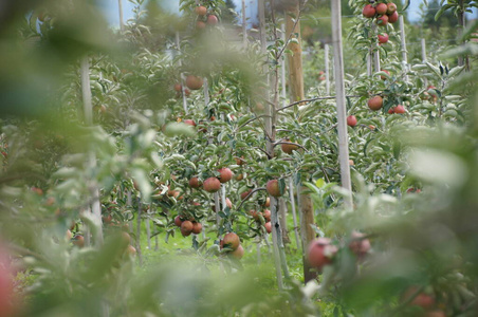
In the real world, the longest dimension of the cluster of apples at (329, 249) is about 0.5 ft.
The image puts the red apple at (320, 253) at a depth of 5.4 ft.
